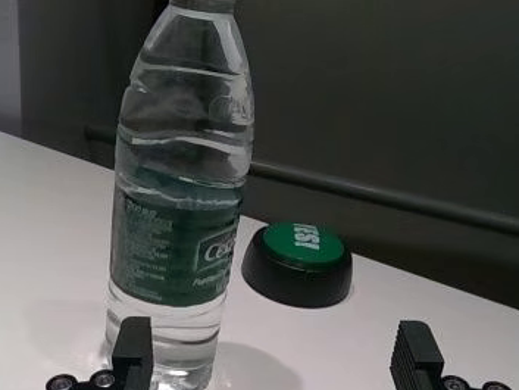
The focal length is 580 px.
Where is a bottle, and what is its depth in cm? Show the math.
Pixel: (184, 124)
Endpoints: (116, 164), (244, 177)
Apparent size = √((244 - 116)² + (177 - 164)²) = 129 px
Actual size ≈ 5.9 cm
Depth = focal length · actual size / apparent size = 580 · 5.9 / 129 = 26.5 cm
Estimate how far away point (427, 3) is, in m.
0.833
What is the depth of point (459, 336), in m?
0.431
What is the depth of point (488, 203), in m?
0.935
